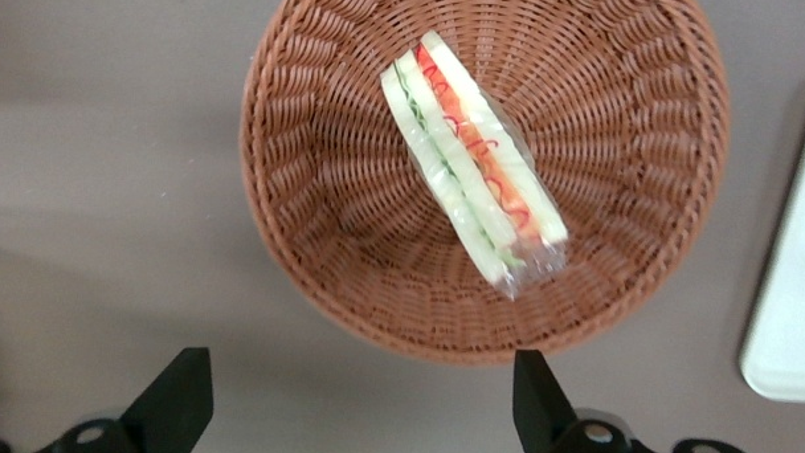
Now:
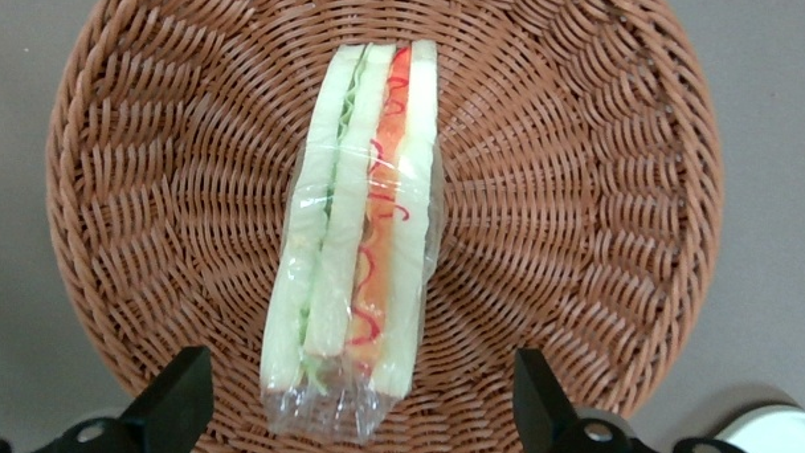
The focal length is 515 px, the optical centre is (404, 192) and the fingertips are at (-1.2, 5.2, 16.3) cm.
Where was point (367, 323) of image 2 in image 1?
[519, 214]
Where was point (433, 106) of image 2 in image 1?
[465, 72]
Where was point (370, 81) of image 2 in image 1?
[414, 83]
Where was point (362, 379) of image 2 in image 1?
[538, 242]
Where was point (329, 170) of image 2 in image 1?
[434, 151]
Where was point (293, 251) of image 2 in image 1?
[451, 207]
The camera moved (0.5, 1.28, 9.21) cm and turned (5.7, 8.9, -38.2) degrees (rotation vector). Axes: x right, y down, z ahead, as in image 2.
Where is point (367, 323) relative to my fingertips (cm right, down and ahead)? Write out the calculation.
Same point in image 1: (519, 214)
Lens distortion: small
Without the rotation = (519, 214) rotated by (-5.7, -8.9, 38.2) degrees = (390, 302)
Parallax in x = 390 - 367 = 23 px
Pixels from centre = 390 - 404 = -14 px
Depth = (focal length × move right - pixels from centre × move ahead) / parallax = (515 × 0.5 - (-14) × 9.21) / 23 = (257.5 - (-128.94)) / 23 = 386.44 / 23 = 16.8 cm
Right of the camera = (x - centre x) × depth / focal length = (367 - 404) × 16.8 / 515 = -1.2 cm
Down from the camera = (y - centre y) × depth / focal length = (323 - 192) × 16.8 / 515 = 4.3 cm
From the fingertips = (right, down, depth) - fingertips = (-1.2, 4.3, 16.8) - (-1.2, 5.2, 16.3) = (0.0, -0.9, 0.5) cm
Between the fingers? maybe
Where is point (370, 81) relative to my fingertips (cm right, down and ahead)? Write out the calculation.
Same point in image 1: (414, 83)
Lens distortion: small
Without the rotation = (414, 83) rotated by (-5.7, -8.9, 38.2) degrees = (388, 136)
Parallax in y = 136 - 81 = 55 px
Pixels from centre = 136 - 192 = -56 px
Depth = (focal length × move down - pixels from centre × move ahead) / parallax = (515 × 1.28 - (-56) × 9.21) / 55 = (659.2 - (-515.76)) / 55 = 1174.96 / 55 = 21.4 cm
Right of the camera = (x - centre x) × depth / focal length = (370 - 404) × 21.4 / 515 = -1.4 cm
Down from the camera = (y - centre y) × depth / focal length = (81 - 192) × 21.4 / 515 = -4.6 cm
From the fingertips = (right, down, depth) - fingertips = (-1.4, -4.6, 21.4) - (-1.2, 5.2, 16.3) = (-0.2, -9.8, 5.1) cm
Between the fingers? no
